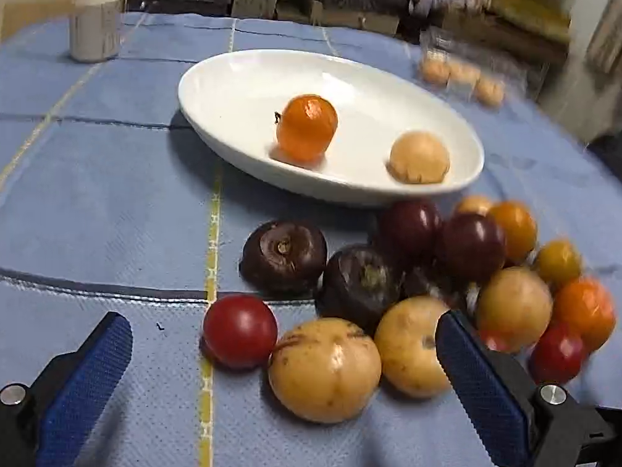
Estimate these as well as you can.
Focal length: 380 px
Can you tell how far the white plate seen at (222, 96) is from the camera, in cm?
33.6 centimeters from the camera.
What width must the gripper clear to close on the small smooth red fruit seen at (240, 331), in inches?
Maybe 1.2 inches.
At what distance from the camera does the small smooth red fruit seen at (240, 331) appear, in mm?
I'd estimate 147 millimeters.
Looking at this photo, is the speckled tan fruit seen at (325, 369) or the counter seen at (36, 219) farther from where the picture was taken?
The counter is the farther one.
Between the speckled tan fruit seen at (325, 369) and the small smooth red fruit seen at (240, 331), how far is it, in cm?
That's roughly 3.8 centimeters.
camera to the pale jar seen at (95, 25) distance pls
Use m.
Roughly 0.362 meters from the viewpoint.
